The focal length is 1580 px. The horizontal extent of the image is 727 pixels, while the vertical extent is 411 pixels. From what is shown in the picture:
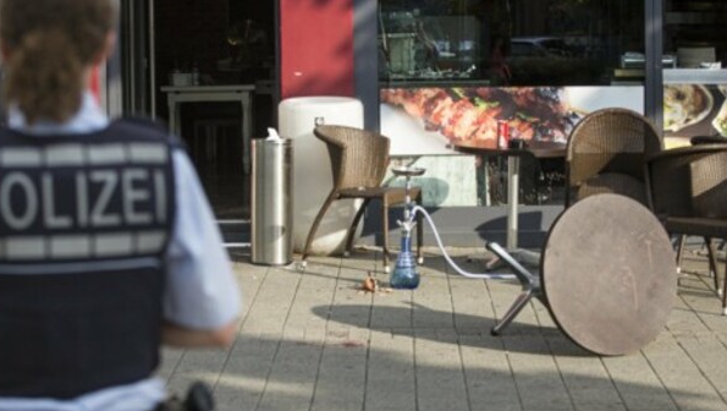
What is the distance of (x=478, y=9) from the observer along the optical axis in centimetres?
1107

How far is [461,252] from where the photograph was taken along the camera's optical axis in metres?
11.1

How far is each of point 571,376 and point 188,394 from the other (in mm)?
4673

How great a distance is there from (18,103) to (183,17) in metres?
14.7

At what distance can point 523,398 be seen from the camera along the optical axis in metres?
7.26

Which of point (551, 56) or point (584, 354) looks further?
point (551, 56)

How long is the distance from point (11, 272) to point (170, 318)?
1.19 ft

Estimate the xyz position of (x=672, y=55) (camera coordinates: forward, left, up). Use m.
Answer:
(11.09, -2.16, 1.05)

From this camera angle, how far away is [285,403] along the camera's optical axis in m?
7.17

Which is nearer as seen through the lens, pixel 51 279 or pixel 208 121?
pixel 51 279

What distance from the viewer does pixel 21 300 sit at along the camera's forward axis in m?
2.99

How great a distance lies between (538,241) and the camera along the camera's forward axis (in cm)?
1108

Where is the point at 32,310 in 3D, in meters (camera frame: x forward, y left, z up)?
(2.99, 0.63, -0.20)

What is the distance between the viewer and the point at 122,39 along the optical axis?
1230 cm

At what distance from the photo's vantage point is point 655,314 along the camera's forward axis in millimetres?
7941

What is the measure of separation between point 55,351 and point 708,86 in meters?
8.71

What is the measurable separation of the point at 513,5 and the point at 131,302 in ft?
27.2

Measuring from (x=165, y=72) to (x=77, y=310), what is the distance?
1428 cm

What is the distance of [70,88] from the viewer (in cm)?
301

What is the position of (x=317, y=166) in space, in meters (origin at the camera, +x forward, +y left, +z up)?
(10.83, 0.32, 0.26)

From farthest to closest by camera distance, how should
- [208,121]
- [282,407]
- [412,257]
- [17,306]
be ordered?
1. [208,121]
2. [412,257]
3. [282,407]
4. [17,306]

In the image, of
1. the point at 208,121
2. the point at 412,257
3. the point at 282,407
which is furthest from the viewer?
the point at 208,121

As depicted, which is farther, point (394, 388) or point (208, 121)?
point (208, 121)
